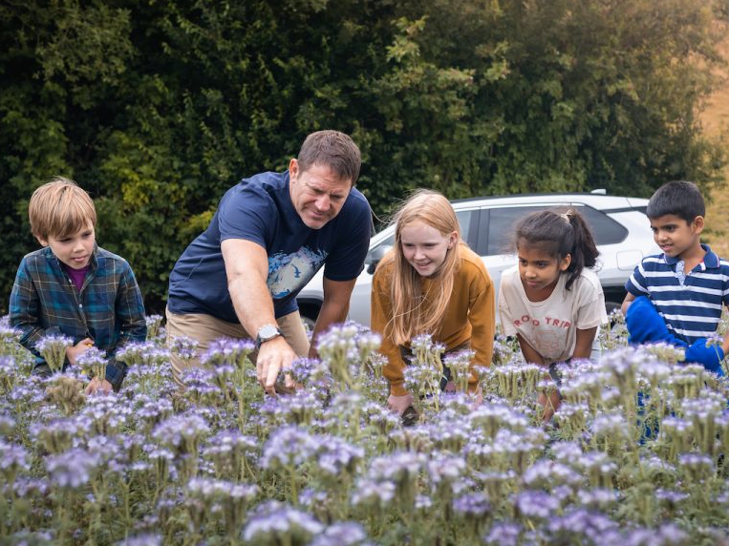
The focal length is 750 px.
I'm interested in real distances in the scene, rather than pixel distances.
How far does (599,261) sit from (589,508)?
22.5 ft

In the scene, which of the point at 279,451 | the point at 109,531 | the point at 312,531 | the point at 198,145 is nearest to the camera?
the point at 312,531

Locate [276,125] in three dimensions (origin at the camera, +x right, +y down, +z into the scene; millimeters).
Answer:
(-1299, -2182, 11155)

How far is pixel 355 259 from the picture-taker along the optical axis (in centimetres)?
480

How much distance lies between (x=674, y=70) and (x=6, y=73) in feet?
36.8

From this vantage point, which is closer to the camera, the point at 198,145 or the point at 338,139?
the point at 338,139

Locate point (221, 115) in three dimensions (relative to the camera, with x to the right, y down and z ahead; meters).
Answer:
(-2.08, -2.29, 10.98)

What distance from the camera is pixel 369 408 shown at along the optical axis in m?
3.32

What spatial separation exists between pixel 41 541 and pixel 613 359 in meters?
1.96

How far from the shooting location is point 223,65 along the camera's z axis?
36.4ft

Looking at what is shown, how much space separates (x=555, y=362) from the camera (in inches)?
193

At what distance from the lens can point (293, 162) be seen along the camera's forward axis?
166 inches

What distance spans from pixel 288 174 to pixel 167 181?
7.10 metres

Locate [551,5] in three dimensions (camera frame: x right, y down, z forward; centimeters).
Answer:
(305, -437, 1226)

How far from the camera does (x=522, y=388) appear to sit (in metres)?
4.16

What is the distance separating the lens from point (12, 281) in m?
10.7

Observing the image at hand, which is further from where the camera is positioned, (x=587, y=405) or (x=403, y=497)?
(x=587, y=405)

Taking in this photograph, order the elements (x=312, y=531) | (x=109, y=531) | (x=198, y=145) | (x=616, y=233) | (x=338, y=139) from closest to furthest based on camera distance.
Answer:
(x=312, y=531) → (x=109, y=531) → (x=338, y=139) → (x=616, y=233) → (x=198, y=145)

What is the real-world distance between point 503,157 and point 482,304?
8.28 m

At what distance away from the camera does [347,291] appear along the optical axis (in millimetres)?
4888

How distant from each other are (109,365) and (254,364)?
848 millimetres

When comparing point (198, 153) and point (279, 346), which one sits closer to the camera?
point (279, 346)

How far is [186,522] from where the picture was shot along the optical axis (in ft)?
8.42
